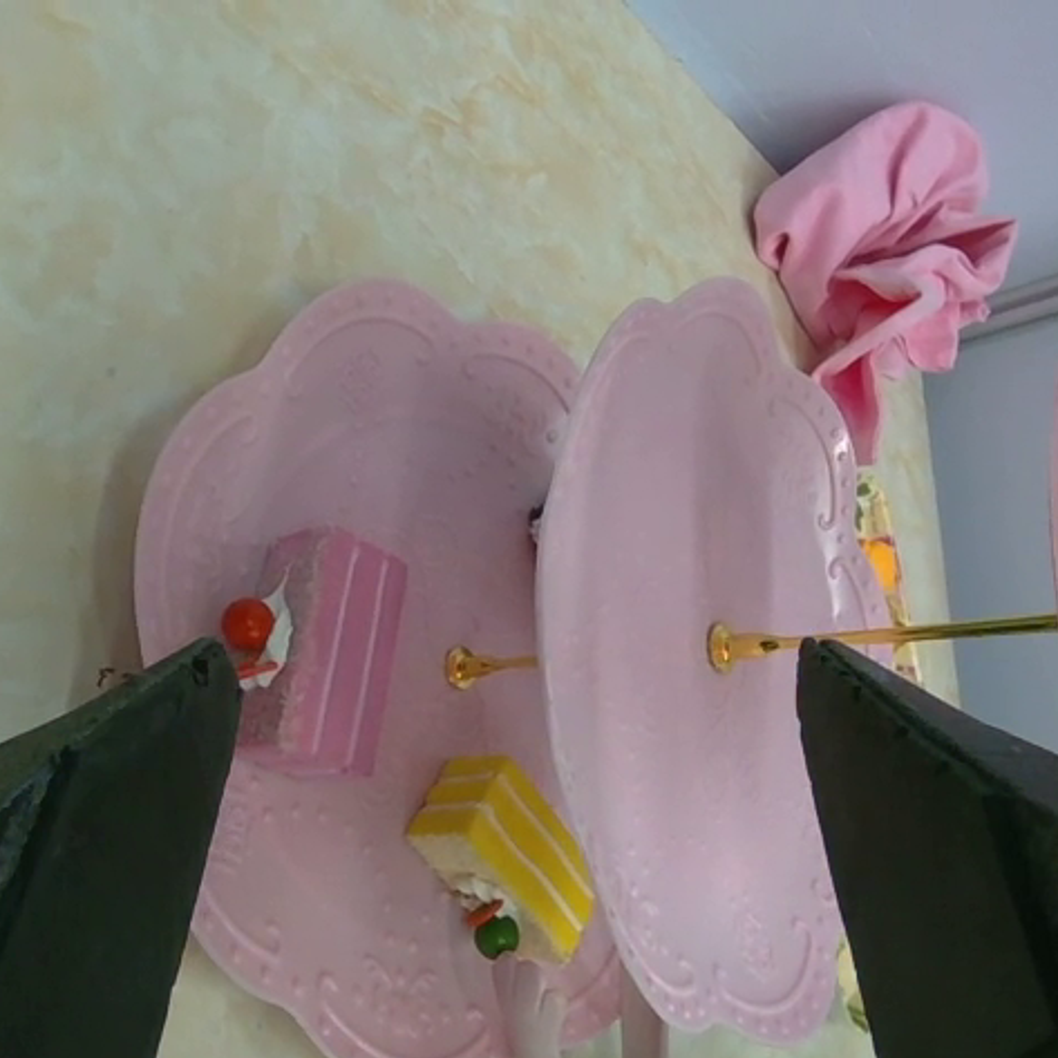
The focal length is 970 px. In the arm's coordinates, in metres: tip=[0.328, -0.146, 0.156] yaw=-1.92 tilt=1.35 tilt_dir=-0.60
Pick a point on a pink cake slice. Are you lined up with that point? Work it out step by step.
Pink cake slice: pixel (312, 714)
Going straight down, the gripper lands at: (95, 751)
Gap right in the picture ~ 0.043 m
Gap up in the picture ~ 0.011 m
Picture right, in the arm's axes = (cos(yaw), sin(yaw)) = (cos(-1.92), sin(-1.92)) = (-0.342, -0.940)
Picture up, in the arm's axes = (-sin(yaw), cos(yaw)) = (0.940, -0.342)
Move = gap right * picture right + gap up * picture up = 0.043 * (-0.342, -0.940) + 0.011 * (0.940, -0.342) = (-0.004, -0.044) m
New position = tip + move = (0.328, -0.146) + (-0.004, -0.044) = (0.324, -0.190) m
Distance to move = sqrt((-0.004)**2 + (-0.044)**2) = 0.044 m
Lined up (within 0.02 m)? 0.044 >= 0.02, so no
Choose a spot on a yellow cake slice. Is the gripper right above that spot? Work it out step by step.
Yellow cake slice: pixel (488, 837)
Going straight down, the gripper lands at: (95, 751)
Gap right in the picture ~ 0.115 m
Gap up in the picture ~ -0.015 m
Picture right, in the arm's axes = (cos(yaw), sin(yaw)) = (cos(-1.92), sin(-1.92)) = (-0.342, -0.940)
Picture up, in the arm's axes = (-sin(yaw), cos(yaw)) = (0.940, -0.342)
Move = gap right * picture right + gap up * picture up = 0.115 * (-0.342, -0.940) + (-0.015) * (0.940, -0.342) = (-0.053, -0.103) m
New position = tip + move = (0.328, -0.146) + (-0.053, -0.103) = (0.275, -0.249) m
Distance to move = sqrt((-0.053)**2 + (-0.103)**2) = 0.116 m
Lined up (within 0.02 m)? 0.116 >= 0.02, so no
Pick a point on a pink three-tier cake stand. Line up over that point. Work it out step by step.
Pink three-tier cake stand: pixel (417, 423)
Going straight down, the gripper lands at: (95, 751)
Gap right in the picture ~ 0.092 m
Gap up in the picture ~ 0.123 m
Picture right, in the arm's axes = (cos(yaw), sin(yaw)) = (cos(-1.92), sin(-1.92)) = (-0.342, -0.940)
Picture up, in the arm's axes = (-sin(yaw), cos(yaw)) = (0.940, -0.342)
Move = gap right * picture right + gap up * picture up = 0.092 * (-0.342, -0.940) + 0.123 * (0.940, -0.342) = (0.084, -0.129) m
New position = tip + move = (0.328, -0.146) + (0.084, -0.129) = (0.412, -0.275) m
Distance to move = sqrt(0.084**2 + (-0.129)**2) = 0.154 m
Lined up already (within 0.02 m)? 0.154 >= 0.02, so no
